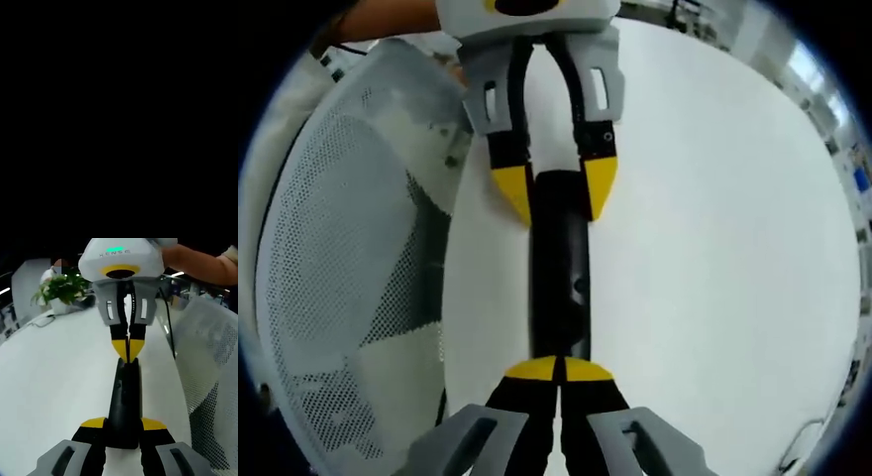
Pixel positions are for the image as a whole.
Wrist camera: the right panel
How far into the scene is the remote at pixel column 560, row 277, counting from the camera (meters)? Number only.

0.135

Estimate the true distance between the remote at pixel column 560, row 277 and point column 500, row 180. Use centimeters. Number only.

7.4

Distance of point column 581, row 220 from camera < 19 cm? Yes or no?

Yes

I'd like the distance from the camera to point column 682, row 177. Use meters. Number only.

0.158

